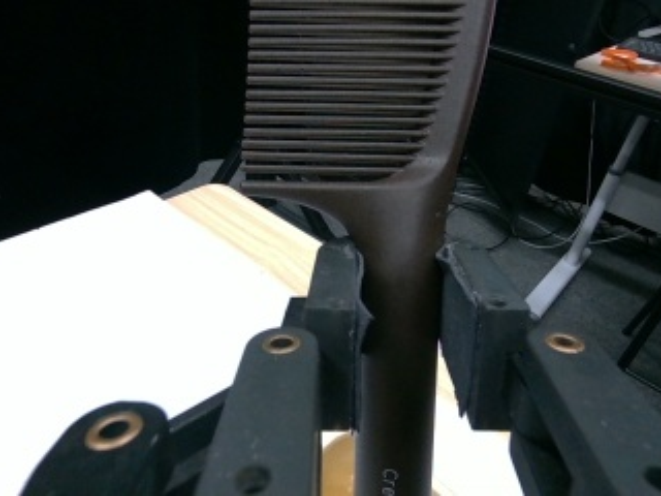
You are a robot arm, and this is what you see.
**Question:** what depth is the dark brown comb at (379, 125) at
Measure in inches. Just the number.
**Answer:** 3.4

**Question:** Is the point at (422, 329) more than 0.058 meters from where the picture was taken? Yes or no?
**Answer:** yes

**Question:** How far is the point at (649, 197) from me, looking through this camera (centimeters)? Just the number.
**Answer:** 127.2

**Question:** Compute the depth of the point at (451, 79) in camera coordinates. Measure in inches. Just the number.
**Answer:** 3.2

